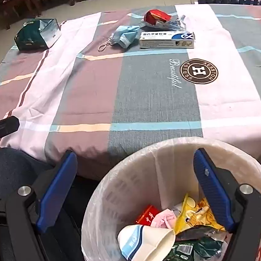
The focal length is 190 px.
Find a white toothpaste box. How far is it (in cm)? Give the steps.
Location: (167, 40)
Endpoints: (139, 40), (195, 40)
Apparent size = 195 - 139 = 56 px
Physical size ~ 13.7 cm
Distance = focal length * physical size / apparent size = 190 * 13.7 / 56 = 46.5 cm
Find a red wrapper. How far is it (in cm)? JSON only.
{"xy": [155, 17], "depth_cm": 45.8}
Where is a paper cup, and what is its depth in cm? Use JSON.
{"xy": [145, 245], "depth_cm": 24.3}
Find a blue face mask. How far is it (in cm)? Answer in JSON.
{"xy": [124, 38], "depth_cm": 44.9}
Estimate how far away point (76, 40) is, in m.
0.541
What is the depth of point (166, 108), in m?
0.335
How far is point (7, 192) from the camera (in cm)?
21.2
